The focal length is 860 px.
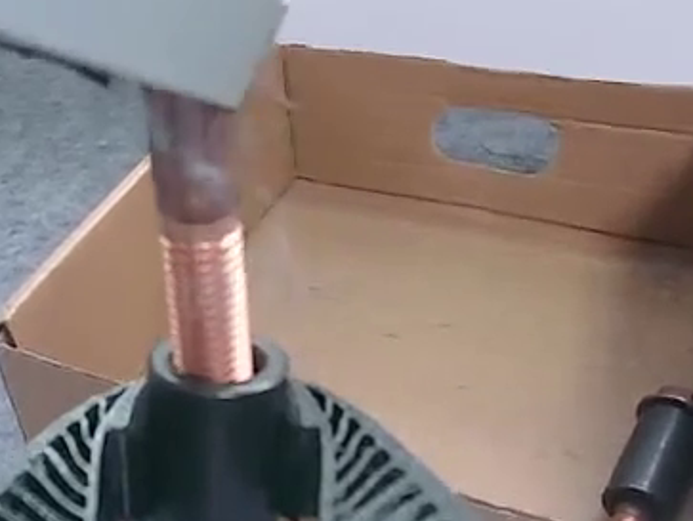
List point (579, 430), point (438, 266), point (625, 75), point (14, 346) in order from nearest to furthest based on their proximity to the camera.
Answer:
point (14, 346)
point (579, 430)
point (438, 266)
point (625, 75)

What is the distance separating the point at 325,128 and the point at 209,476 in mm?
268

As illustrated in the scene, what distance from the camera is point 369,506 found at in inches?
3.79

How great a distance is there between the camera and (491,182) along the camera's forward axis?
1.146 ft

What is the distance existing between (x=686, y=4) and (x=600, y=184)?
126 mm

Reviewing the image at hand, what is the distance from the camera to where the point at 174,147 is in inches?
3.68

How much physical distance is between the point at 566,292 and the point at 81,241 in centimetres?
17.4

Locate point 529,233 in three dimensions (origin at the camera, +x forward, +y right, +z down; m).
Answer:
(0.343, 0.073, -0.011)

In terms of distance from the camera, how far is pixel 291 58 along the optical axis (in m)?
0.35

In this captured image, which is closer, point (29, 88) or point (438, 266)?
point (438, 266)

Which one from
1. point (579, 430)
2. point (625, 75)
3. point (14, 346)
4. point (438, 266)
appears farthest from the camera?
point (625, 75)

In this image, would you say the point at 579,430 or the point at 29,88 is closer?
the point at 579,430

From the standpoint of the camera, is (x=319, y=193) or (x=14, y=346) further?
(x=319, y=193)

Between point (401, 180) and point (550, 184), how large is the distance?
62 mm

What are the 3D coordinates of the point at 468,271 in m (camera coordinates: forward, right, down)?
(0.326, 0.046, 0.004)

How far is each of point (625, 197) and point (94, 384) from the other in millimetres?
215

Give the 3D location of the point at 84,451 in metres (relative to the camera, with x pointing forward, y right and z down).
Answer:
(0.105, -0.032, 0.023)

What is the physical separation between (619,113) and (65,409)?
0.710 feet

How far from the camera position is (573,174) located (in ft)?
1.10

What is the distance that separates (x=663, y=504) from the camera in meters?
0.23

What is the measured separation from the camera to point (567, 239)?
33.9 cm

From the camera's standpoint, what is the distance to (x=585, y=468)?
255 millimetres

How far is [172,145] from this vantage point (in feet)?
0.31
